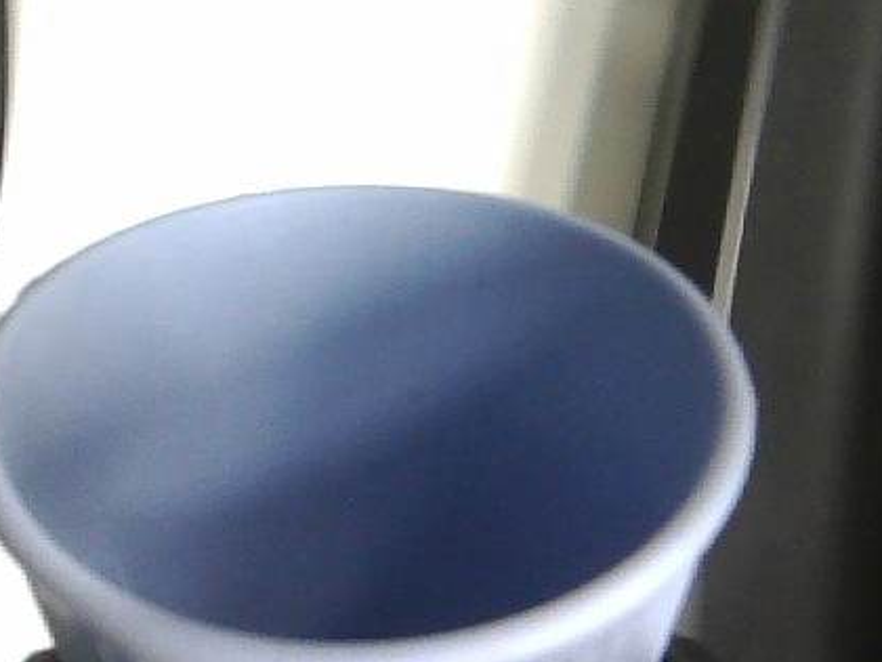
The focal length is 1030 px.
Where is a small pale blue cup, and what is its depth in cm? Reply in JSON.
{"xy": [360, 476], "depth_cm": 17.5}
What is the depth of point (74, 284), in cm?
14.0
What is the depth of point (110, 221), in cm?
42.0
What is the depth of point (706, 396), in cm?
12.0
